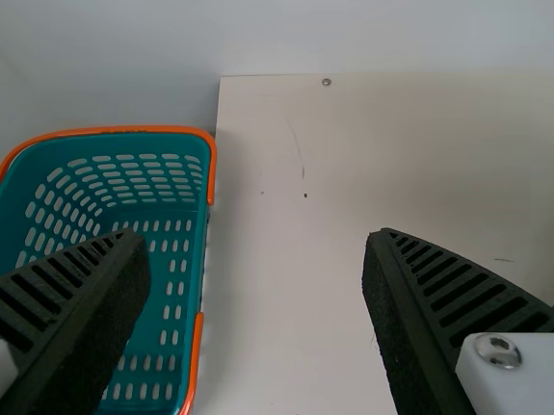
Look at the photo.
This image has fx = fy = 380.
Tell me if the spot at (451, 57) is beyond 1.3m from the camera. No.
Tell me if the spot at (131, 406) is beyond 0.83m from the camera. No.
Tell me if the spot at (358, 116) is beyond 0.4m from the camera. Yes.
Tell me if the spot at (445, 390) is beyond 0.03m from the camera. Yes.
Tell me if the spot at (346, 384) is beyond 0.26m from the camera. Yes.
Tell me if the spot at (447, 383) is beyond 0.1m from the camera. No.
